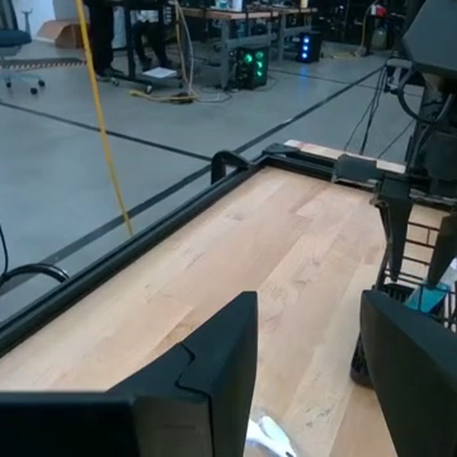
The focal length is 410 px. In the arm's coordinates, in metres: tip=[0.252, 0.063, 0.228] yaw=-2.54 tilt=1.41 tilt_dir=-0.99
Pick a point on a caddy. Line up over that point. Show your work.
Caddy: pixel (425, 298)
Going straight down, the gripper lands: below the image
Gap right in the image ~ 0.155 m
Gap up in the image ~ 0.226 m
Image right, in the arm's axes = (cos(yaw), sin(yaw)) = (cos(-2.54), sin(-2.54)) = (-0.824, -0.566)
Image up, in the arm's axes = (-sin(yaw), cos(yaw)) = (0.566, -0.824)
Move = gap right * image right + gap up * image up = 0.155 * (-0.824, -0.566) + 0.226 * (0.566, -0.824) = (0.000, -0.274) m
New position = tip + move = (0.252, 0.063) + (0.000, -0.274) = (0.252, -0.211) m
Distance to move = sqrt(0.000**2 + (-0.274)**2) = 0.274 m
Lined up to begin with (within 0.02 m)? 0.274 >= 0.02, so no
